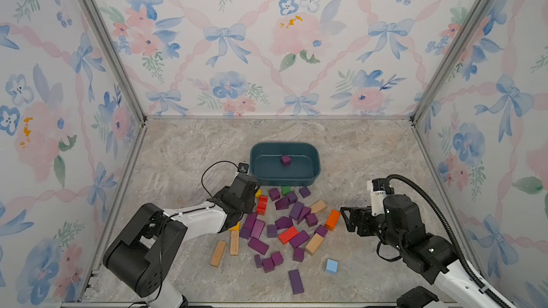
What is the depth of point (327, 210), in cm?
96.1
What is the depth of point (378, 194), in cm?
72.1
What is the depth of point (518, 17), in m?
0.787
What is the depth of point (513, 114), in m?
0.785
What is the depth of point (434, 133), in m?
1.149
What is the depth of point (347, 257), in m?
0.870
